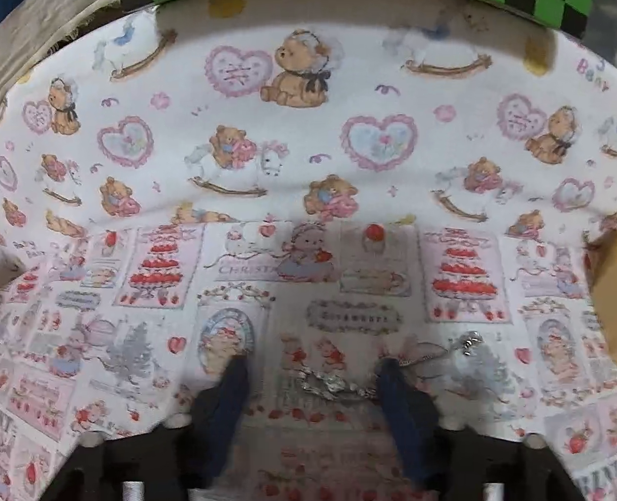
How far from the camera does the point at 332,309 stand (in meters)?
0.142

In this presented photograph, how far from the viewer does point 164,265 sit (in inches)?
6.65

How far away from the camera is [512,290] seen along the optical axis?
0.144 m

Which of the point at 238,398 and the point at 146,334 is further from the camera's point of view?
the point at 146,334

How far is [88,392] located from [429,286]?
0.186 m

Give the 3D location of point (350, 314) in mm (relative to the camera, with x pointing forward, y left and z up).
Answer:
(140, -20, -30)

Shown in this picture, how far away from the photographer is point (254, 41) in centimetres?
10.2

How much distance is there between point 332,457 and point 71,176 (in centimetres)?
21.9

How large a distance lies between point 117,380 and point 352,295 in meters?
0.126

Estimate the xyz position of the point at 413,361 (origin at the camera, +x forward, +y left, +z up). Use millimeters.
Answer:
(124, -48, -49)

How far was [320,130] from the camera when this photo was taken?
0.135 meters

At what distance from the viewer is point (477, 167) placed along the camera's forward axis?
139mm

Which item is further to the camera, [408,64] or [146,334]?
[146,334]

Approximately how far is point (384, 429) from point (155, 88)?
182 millimetres

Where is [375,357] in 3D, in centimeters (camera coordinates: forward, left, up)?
(12.6, -3.0, -4.7)

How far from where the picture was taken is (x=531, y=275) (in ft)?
0.493

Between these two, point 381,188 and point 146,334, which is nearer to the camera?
point 146,334

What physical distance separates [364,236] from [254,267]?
0.062m

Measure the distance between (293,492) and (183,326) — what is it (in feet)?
0.309

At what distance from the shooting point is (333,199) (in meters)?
0.165

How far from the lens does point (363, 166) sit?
0.488 feet
